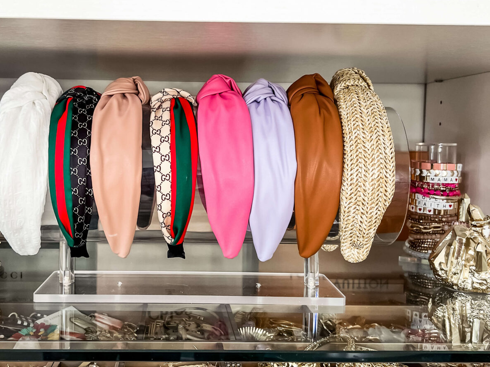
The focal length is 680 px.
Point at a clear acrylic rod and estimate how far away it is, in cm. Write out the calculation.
Pixel: (65, 266)
Endpoints: (62, 235), (68, 292)
Size in the image = √((68 − 62)² + (292 − 235)²) = 57 px
Actual size ≈ 5.3 cm
Depth = focal length × actual size ÷ size in the image = 680 × 5.3 ÷ 57 = 63.2 cm
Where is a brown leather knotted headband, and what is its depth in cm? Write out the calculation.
Pixel: (316, 160)
Endpoints: (316, 73), (316, 251)
Size in the image = 251 − 73 = 178 px
Actual size ≈ 14.6 cm
Depth = focal length × actual size ÷ size in the image = 680 × 14.6 ÷ 178 = 55.8 cm
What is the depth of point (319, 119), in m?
0.56
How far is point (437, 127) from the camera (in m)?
0.79
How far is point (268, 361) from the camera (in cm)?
50.6
